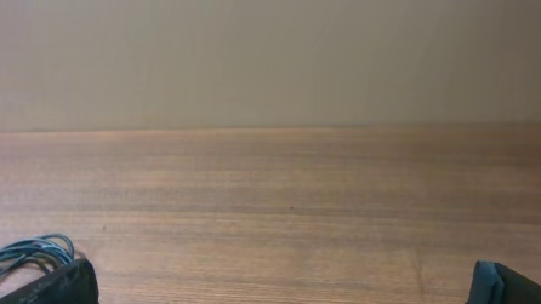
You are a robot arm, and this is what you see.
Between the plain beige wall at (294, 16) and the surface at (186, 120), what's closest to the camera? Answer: the plain beige wall at (294, 16)
